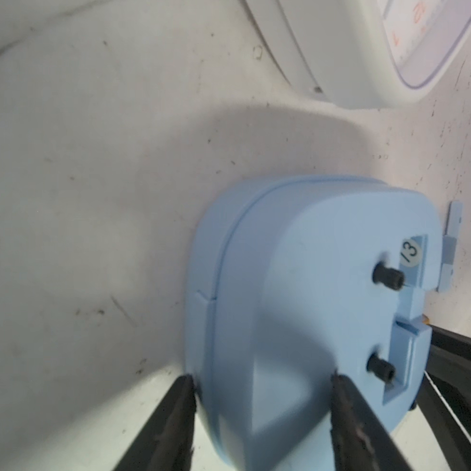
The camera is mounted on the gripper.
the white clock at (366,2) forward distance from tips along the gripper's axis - 2.5cm.
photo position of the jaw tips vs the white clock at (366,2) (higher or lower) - Lower.
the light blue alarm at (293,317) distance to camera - 8.1cm.
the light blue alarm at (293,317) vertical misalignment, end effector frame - Up 3.0cm.
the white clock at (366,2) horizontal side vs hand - Right.
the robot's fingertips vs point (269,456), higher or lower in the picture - Higher.
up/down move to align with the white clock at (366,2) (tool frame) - Up 9.5cm.
